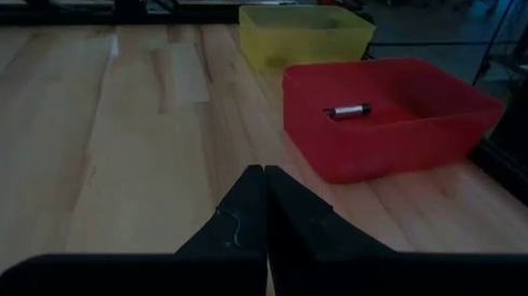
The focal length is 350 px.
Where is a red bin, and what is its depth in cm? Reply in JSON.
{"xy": [438, 99], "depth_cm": 38.4}
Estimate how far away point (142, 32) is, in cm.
61.8
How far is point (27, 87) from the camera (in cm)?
43.0
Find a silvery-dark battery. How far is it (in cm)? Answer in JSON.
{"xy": [363, 109], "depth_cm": 40.5}
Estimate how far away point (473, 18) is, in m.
3.724
